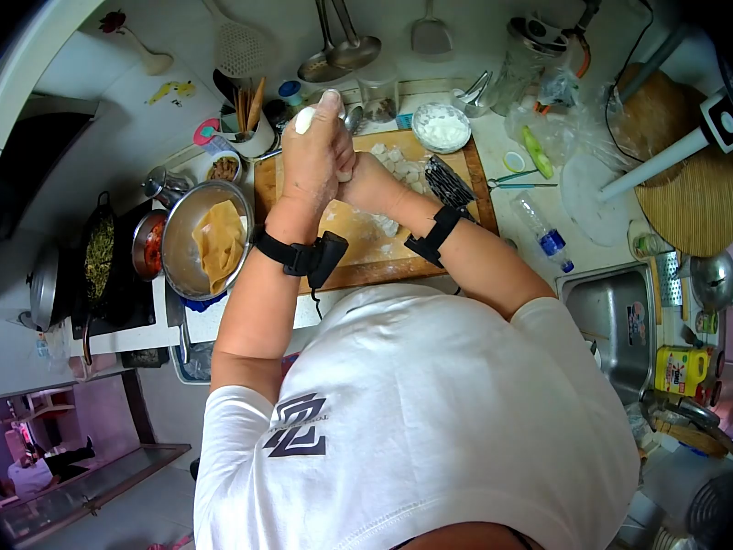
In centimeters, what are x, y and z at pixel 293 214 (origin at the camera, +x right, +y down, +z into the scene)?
(-7.3, -6.2, 27.4)

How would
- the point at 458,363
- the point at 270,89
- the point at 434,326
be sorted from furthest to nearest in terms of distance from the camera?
1. the point at 270,89
2. the point at 434,326
3. the point at 458,363

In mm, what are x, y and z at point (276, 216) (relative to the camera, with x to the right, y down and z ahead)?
(-92, -61, 277)

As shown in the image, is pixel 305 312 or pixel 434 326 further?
pixel 305 312

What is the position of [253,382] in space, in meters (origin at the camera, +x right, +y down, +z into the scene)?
(-0.125, 0.117, 0.276)

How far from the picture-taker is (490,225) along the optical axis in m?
0.60

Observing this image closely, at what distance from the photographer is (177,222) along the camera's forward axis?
0.62m

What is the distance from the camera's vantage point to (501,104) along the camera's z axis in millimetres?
615

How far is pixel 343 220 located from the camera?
0.62 m

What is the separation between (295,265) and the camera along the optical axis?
297 mm

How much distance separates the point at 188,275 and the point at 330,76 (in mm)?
613

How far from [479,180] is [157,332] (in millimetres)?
1013

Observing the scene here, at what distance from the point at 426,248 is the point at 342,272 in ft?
0.98

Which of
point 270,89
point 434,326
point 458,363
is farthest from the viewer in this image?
point 270,89

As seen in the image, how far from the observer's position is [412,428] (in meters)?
0.17

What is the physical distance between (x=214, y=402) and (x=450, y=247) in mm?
318

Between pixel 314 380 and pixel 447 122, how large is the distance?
0.62 m

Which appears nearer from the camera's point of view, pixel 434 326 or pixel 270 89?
pixel 434 326

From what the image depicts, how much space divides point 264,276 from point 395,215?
0.17m

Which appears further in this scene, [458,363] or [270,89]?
[270,89]

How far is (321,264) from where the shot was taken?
34.3 cm

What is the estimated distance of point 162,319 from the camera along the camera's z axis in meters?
0.69

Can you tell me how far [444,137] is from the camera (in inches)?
23.02
